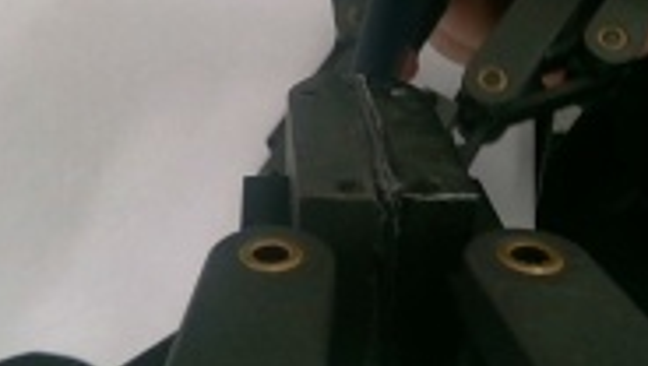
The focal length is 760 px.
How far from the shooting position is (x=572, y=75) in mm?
150

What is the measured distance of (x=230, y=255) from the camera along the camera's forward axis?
0.07 m

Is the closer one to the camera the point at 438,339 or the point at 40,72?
the point at 438,339

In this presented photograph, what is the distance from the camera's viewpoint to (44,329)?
18.5 cm

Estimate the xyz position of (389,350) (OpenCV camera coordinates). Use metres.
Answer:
(0.007, 0.018, 0.087)

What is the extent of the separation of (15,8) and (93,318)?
0.10 metres

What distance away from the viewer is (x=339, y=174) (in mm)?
86

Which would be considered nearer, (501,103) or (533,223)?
(501,103)

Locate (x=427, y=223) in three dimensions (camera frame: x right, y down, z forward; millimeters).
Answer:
(11, 4, 81)

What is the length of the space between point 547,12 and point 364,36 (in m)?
0.04

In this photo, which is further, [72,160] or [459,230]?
[72,160]

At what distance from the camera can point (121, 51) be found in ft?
0.81

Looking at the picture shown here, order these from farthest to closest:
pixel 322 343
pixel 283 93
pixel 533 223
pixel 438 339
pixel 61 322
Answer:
1. pixel 533 223
2. pixel 283 93
3. pixel 61 322
4. pixel 438 339
5. pixel 322 343

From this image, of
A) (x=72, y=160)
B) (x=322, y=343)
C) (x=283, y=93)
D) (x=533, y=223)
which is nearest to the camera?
(x=322, y=343)

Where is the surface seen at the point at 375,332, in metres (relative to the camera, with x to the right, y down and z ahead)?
(0.005, 0.017, 0.087)

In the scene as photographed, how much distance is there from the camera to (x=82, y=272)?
0.20 metres

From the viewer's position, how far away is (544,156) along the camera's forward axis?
35.6 centimetres

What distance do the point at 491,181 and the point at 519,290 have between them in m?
0.25

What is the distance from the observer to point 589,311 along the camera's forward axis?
68mm

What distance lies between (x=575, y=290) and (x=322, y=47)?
244 millimetres

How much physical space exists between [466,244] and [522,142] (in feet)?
0.91

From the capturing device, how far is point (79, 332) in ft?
0.62
